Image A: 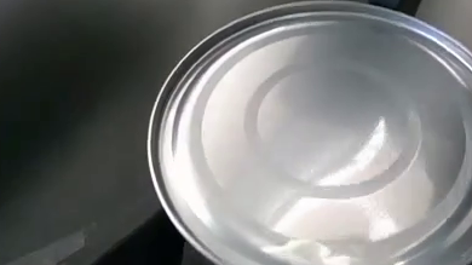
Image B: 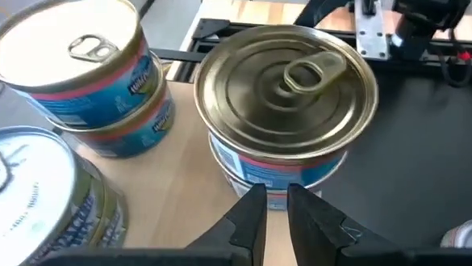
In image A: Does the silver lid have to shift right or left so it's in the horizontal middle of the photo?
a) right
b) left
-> b)
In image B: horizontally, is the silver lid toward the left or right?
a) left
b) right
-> a)
